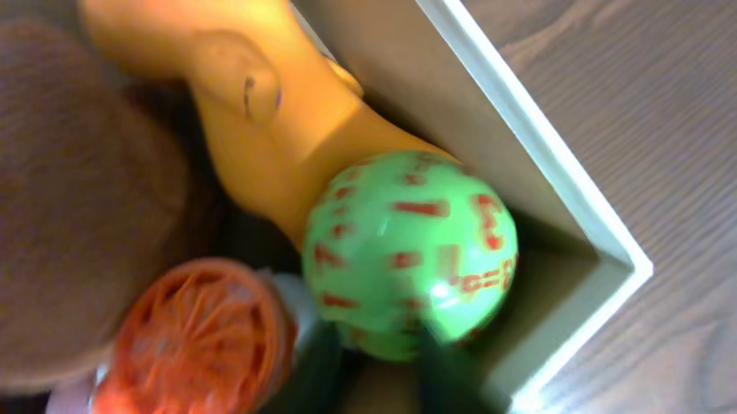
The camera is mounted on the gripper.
In end-effector coordinates, the vertical delta from the gripper's pointing axis to the brown plush toy at (108, 202) is three centimetres up.
Compared with the jaws, the brown plush toy at (108, 202) is off to the left.
The brown plush toy at (108, 202) sits eleven centimetres from the camera.
